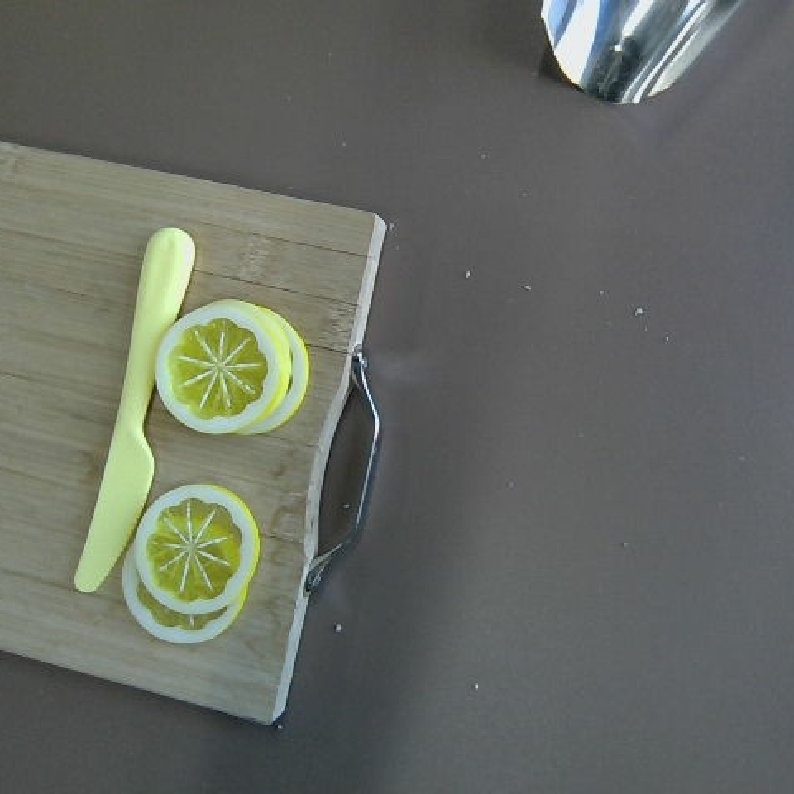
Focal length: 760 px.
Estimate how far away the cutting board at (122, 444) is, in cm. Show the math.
Real size ≈ 23.7 cm
Edges: (79, 671), (175, 176)
Size in the image = √((175 - 79)² + (671 - 176)²) = 504 px
Depth = focal length · real size / size in the image = 760 · 23.7 / 504 = 35.7 cm
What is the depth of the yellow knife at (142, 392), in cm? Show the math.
Real size ≈ 16.7 cm
Edges: (101, 582), (178, 229)
Size in the image = √((178 - 101)² + (582 - 229)²) = 361 px
Depth = focal length · real size / size in the image = 760 · 16.7 / 361 = 35.2 cm
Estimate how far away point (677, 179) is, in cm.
34.9
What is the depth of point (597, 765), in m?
0.349
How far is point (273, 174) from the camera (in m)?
0.369
